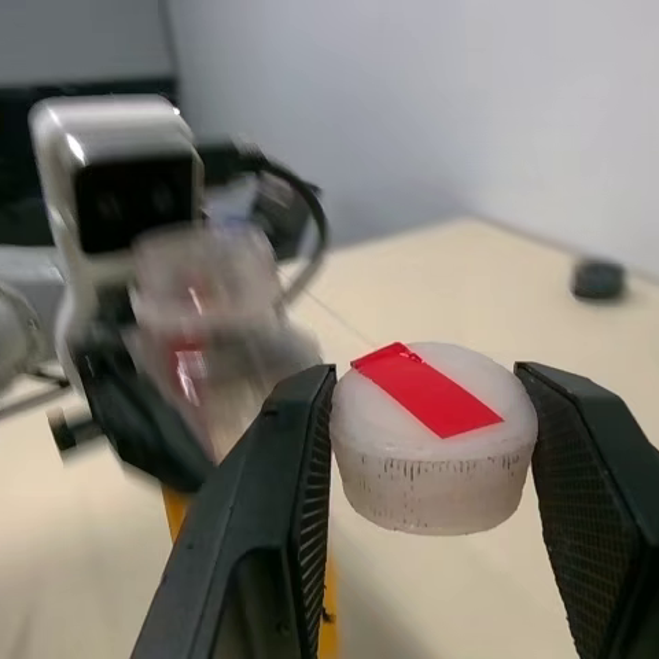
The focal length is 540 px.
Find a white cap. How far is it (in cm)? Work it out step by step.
Pixel: (431, 453)
Opposite edges: (332, 436), (534, 442)
Apparent size = sqrt((534 - 332)**2 + (442 - 436)**2) = 202 px
Physical size ~ 3.2 cm
Depth = focal length * physical size / apparent size = 540 * 3.2 / 202 = 8.6 cm
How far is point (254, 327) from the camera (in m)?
0.152
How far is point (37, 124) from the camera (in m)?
0.179
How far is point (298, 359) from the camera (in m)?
0.161
